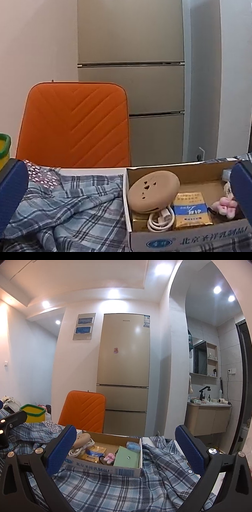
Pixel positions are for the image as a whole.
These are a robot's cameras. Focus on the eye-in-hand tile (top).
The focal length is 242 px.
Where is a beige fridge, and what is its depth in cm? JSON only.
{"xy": [130, 17], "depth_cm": 109.9}
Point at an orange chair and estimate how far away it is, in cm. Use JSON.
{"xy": [75, 127], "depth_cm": 71.8}
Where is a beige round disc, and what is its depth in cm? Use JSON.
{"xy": [154, 192], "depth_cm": 31.2}
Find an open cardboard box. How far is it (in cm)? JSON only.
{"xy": [191, 239], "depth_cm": 24.9}
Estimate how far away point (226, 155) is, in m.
1.329
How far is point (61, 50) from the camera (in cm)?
156.7
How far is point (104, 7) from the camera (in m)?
1.078
